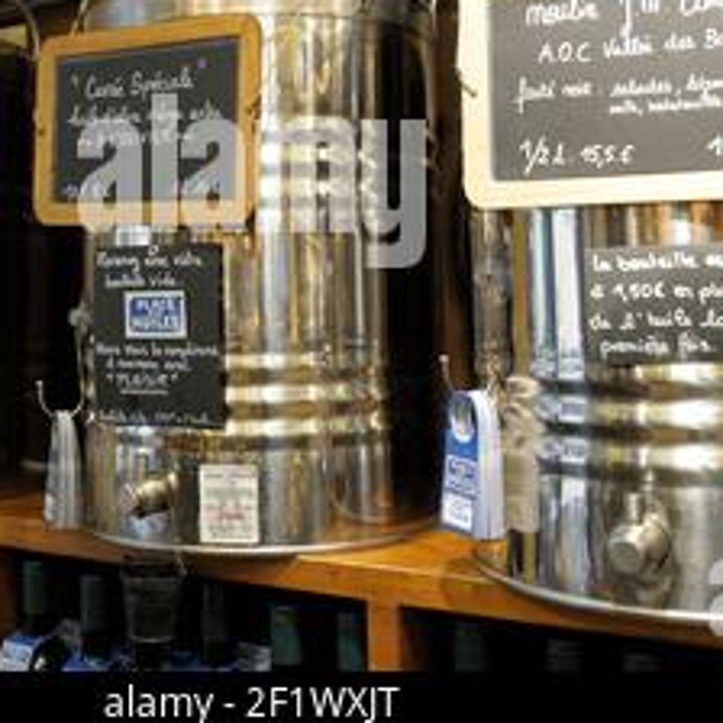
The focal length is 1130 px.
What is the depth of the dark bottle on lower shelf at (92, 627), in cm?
102.1
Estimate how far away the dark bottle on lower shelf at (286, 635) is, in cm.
93.8
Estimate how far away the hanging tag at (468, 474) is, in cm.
78.0
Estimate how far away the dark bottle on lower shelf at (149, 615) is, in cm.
88.6
